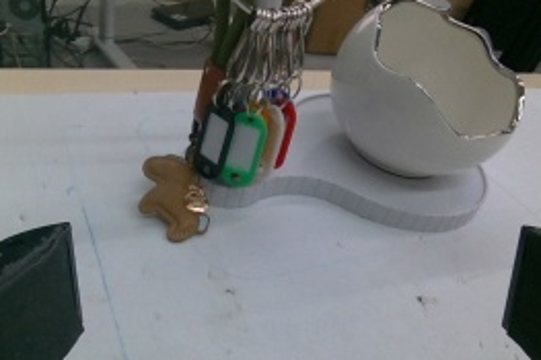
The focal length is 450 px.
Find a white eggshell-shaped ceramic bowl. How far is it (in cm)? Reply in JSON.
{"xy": [447, 128], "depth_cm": 27.3}
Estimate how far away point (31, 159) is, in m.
0.279
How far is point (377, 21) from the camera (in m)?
0.290
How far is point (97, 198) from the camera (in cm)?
26.6
